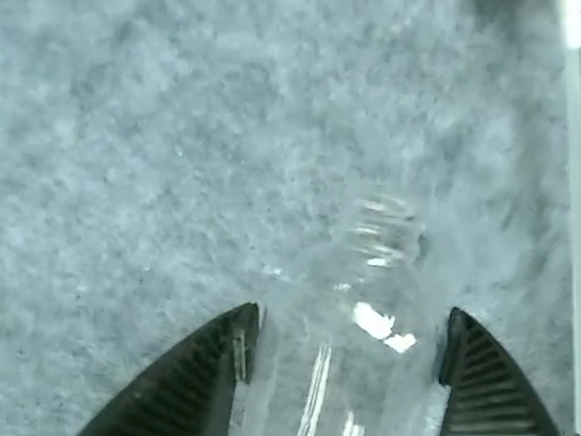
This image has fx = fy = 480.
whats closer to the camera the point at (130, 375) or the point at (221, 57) The point at (221, 57) sits closer.
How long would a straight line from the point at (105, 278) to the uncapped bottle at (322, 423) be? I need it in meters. That's roughly 0.070m.
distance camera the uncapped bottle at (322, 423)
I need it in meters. I'd estimate 0.130m.
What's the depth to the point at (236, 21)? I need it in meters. Maybe 0.112m.
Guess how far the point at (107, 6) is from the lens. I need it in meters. Depth: 0.111m.
